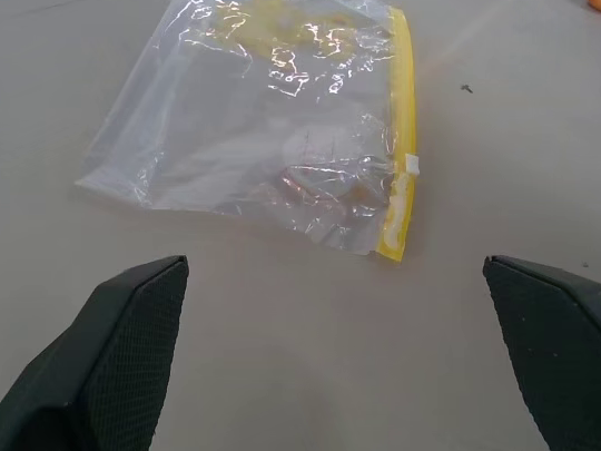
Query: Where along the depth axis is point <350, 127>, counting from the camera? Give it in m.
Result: Roughly 0.220m.
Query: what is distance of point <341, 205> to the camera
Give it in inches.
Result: Roughly 7.3in from the viewpoint.
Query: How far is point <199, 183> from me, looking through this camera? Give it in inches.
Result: That's 7.1in.
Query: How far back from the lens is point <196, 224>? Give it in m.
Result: I'd estimate 0.166m.
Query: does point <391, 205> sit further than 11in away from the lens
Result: no
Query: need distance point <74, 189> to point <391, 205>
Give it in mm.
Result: 129mm
